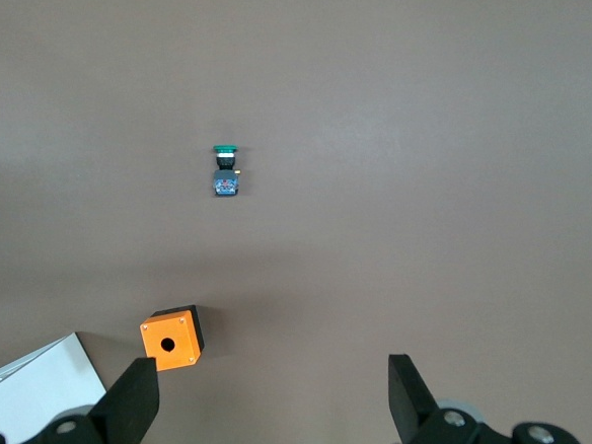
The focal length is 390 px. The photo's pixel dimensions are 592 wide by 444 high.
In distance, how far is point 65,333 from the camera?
0.670m

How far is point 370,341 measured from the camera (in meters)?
0.670

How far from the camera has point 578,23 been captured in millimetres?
614

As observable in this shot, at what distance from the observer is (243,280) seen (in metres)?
0.661

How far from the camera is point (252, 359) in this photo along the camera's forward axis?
0.675 meters

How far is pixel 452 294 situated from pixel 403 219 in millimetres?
154

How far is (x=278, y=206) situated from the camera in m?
0.648

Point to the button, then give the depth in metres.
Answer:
[225, 169], 0.630 metres

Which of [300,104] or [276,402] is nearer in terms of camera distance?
[300,104]

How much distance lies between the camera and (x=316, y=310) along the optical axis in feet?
2.182

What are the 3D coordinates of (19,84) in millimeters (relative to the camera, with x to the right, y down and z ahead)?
(-448, -223, 632)

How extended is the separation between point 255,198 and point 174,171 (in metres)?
0.140

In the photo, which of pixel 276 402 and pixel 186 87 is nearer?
pixel 186 87

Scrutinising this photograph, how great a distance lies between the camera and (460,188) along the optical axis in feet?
2.107

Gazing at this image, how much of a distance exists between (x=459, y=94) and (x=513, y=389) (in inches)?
20.23

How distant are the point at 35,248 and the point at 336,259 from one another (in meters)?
0.504

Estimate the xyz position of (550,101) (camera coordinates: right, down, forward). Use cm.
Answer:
(41.4, -19.5, 62.7)
